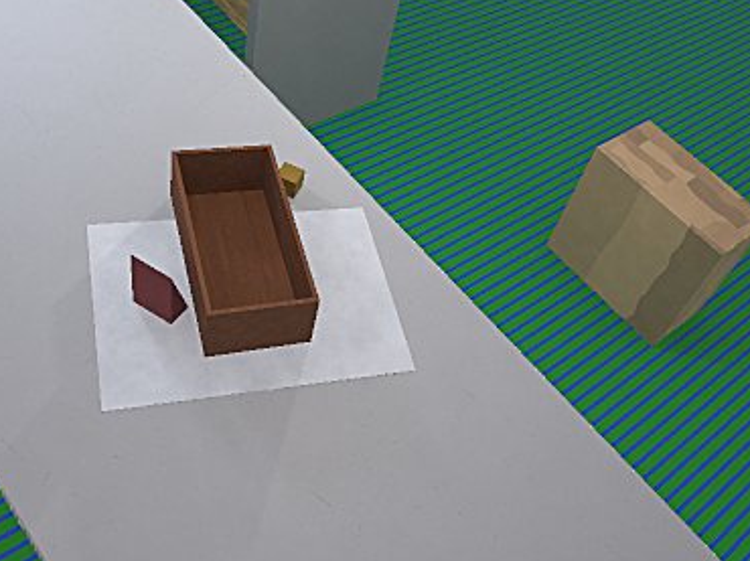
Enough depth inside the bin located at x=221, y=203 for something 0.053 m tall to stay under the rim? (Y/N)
Y

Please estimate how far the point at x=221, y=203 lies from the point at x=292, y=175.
0.113 m

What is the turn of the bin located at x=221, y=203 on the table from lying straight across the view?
73 deg

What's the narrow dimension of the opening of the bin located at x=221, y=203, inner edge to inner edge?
0.127 m

